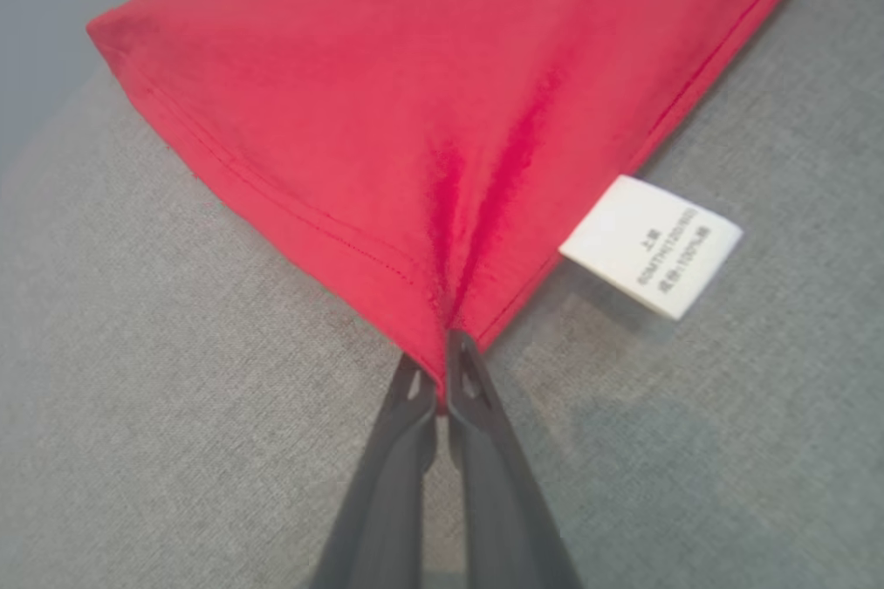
To sit in the horizontal centre of the image, should the small white tag move right or left?

left

The small white tag is staying where it is; to get the cloth at <411, 119> there, must it go farther from the camera or closer to it?

closer

With the gripper fingers opening to 1 cm, is the small white tag narrow enough to fit between them? Yes or no?

no

Keeping the small white tag where it is, which way must the cloth at <411, 119> be moved to reach it, right or left?

right

To get the cloth at <411, 119> to the small white tag, which way does it have to go in the frame: down or up?

down

